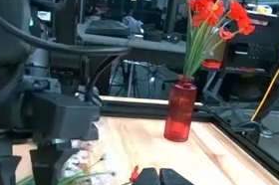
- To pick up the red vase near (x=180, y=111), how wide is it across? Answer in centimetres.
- About 4.8 cm across.
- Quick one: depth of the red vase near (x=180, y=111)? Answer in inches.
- That's 25.4 in.
